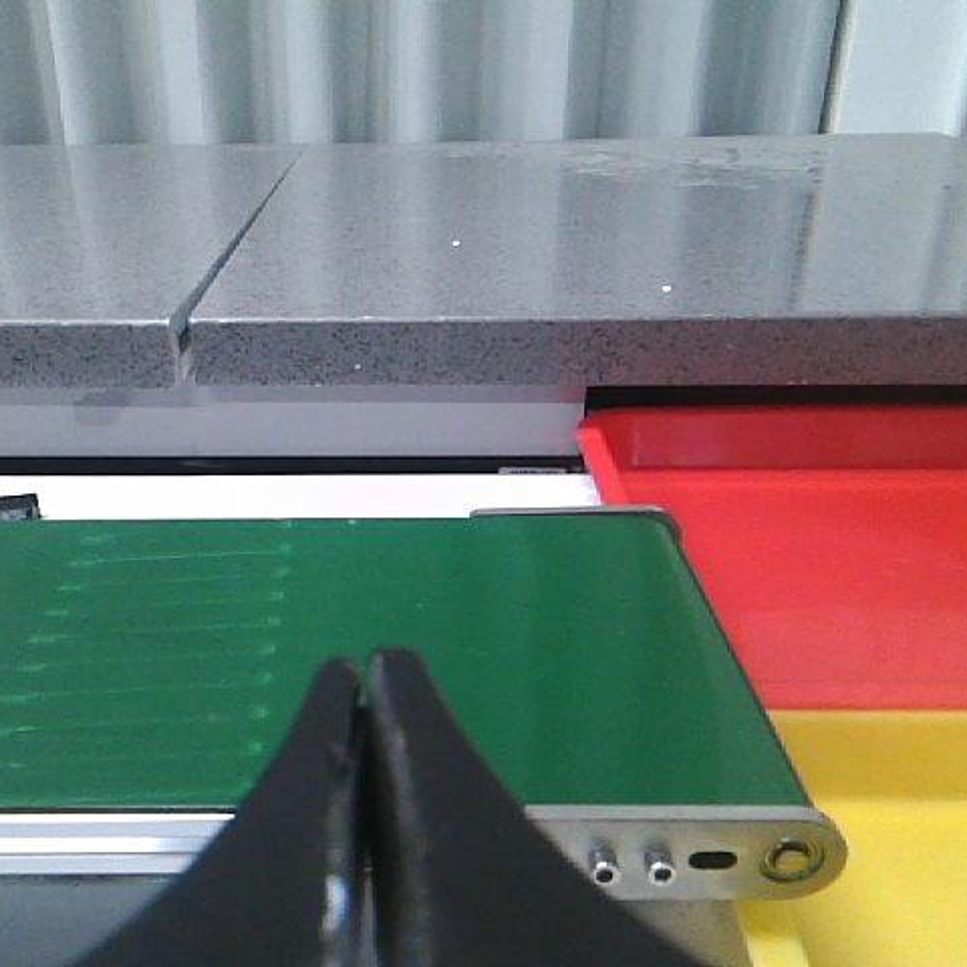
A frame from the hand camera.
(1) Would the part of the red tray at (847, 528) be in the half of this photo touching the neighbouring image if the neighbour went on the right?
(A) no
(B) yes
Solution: (B)
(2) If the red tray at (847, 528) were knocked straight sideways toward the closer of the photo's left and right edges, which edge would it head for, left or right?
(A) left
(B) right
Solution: (B)
